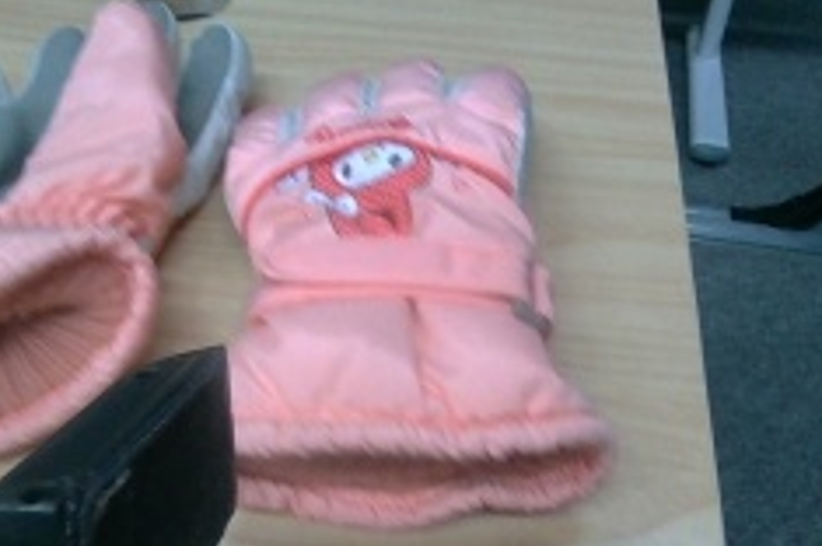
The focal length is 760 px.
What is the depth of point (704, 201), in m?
1.28
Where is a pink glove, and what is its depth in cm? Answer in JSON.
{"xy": [414, 421], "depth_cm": 16.5}
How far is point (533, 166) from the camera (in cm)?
30.6
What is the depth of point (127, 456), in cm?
6.9
